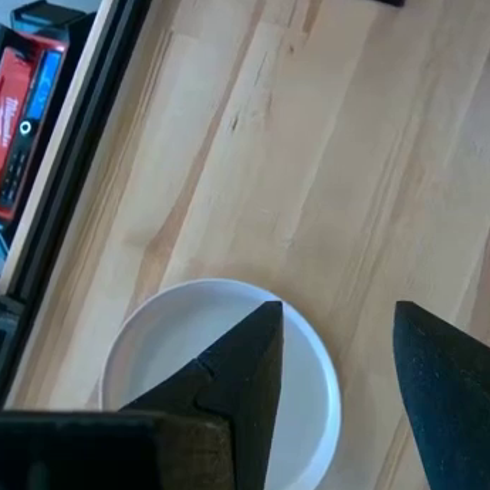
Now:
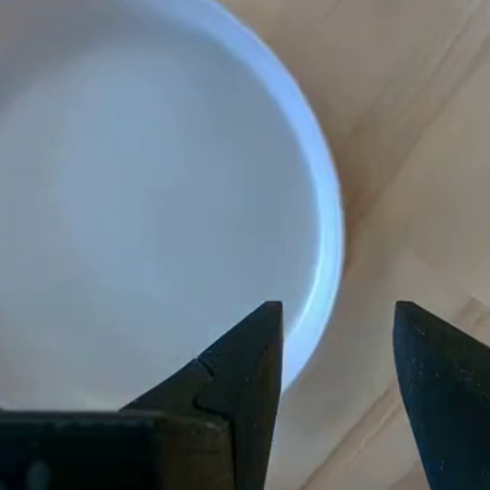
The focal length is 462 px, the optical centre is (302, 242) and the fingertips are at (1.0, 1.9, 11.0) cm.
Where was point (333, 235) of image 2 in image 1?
[335, 395]
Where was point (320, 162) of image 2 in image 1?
[326, 363]
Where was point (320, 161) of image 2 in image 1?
[326, 362]
